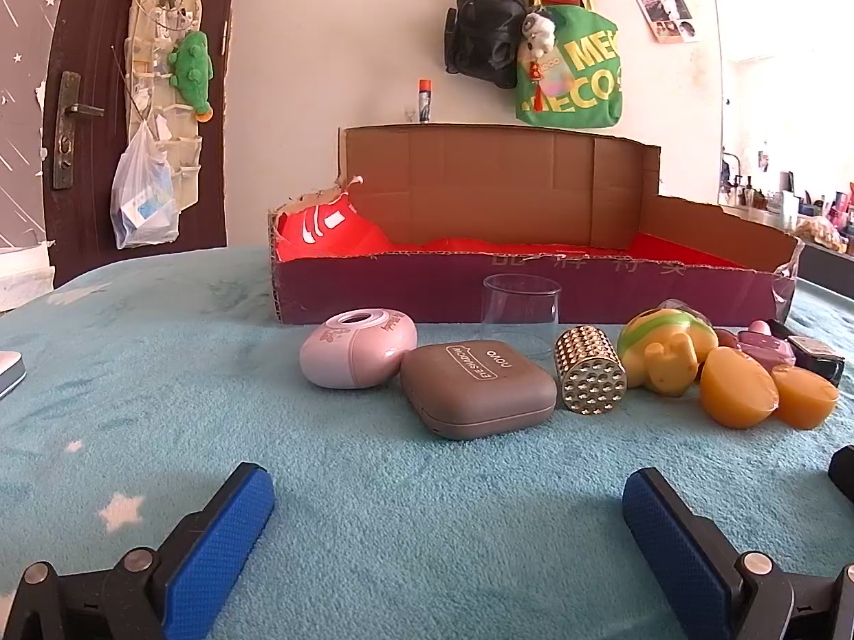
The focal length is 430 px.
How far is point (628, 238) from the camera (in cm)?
47.3
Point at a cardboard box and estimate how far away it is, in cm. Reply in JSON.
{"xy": [512, 185], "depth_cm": 44.7}
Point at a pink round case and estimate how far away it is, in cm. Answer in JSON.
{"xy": [355, 350], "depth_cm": 15.5}
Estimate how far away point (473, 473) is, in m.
0.12
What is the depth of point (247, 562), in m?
0.08
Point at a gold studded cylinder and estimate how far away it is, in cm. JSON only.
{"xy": [588, 368], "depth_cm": 14.7}
